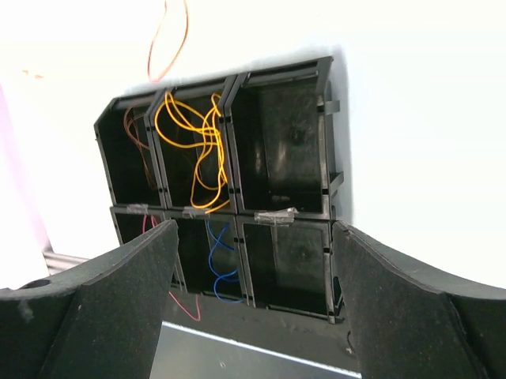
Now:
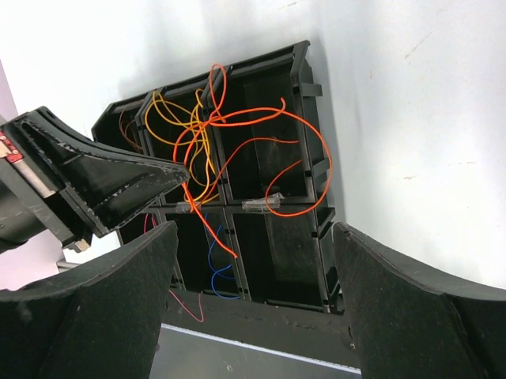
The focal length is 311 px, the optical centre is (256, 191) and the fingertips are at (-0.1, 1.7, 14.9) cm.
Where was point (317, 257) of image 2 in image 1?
[327, 272]
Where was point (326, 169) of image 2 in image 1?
[338, 185]
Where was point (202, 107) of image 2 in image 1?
[218, 115]
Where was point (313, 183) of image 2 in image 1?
[329, 201]
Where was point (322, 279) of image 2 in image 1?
[329, 293]
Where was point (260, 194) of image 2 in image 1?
[272, 206]
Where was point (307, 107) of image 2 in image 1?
[327, 125]
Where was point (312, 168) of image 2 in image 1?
[329, 186]
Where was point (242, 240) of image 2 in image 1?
[249, 248]
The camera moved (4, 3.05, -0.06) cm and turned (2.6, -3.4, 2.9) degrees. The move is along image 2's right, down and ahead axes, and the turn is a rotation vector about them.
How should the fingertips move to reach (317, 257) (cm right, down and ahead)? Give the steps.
In image 1: (327, 272)
Lens distortion: small
With the camera's turn undone = (327, 272) rotated by (-2.6, 3.4, -2.9) degrees = (352, 284)
Disparity in x = 352 - 317 = 35 px
Pixels from centre = 352 - 256 = 96 px
Depth = (focal length * move right - pixels from centre * move ahead) / disparity = (311 * 4 - 96 * (-0.06)) / 35 = (1244 - (-5.76)) / 35 = 1249.76 / 35 = 35.7 cm
Right of the camera = (x - centre x) * depth / focal length = (317 - 256) * 35.7 / 311 = 7.0 cm
Down from the camera = (y - centre y) * depth / focal length = (257 - 191) * 35.7 / 311 = 7.6 cm
Offset = (right, down, depth) - fingertips = (7.0, 7.6, 35.7) - (-0.1, 1.7, 14.9) = (7.1, 5.9, 20.8) cm
If I closed now, would that point be between the fingertips? no
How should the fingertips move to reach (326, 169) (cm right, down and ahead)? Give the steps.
In image 1: (338, 185)
Lens distortion: small
With the camera's turn undone = (338, 185) rotated by (-2.6, 3.4, -2.9) degrees = (358, 194)
Disparity in x = 358 - 326 = 32 px
Pixels from centre = 358 - 256 = 102 px
Depth = (focal length * move right - pixels from centre * move ahead) / disparity = (311 * 4 - 102 * (-0.06)) / 32 = (1244 - (-6.12)) / 32 = 1250.12 / 32 = 39.1 cm
Right of the camera = (x - centre x) * depth / focal length = (326 - 256) * 39.1 / 311 = 8.8 cm
Down from the camera = (y - centre y) * depth / focal length = (169 - 191) * 39.1 / 311 = -2.8 cm
Offset = (right, down, depth) - fingertips = (8.8, -2.8, 39.1) - (-0.1, 1.7, 14.9) = (8.9, -4.5, 24.2) cm
If I closed now, would that point be between the fingertips? no
